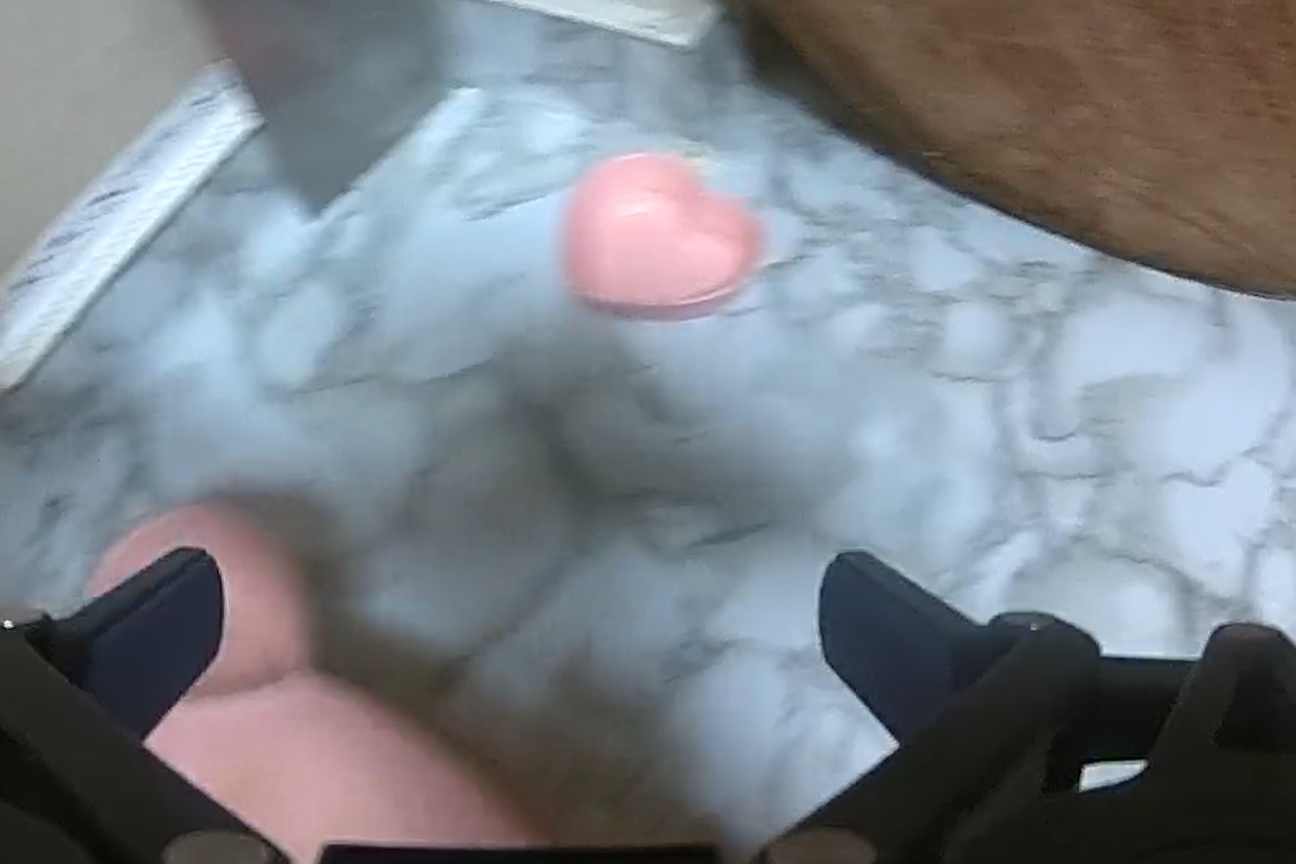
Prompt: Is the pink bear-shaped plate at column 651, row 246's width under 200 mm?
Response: Yes

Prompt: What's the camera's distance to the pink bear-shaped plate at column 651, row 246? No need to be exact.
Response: Approximately 0.37 m.

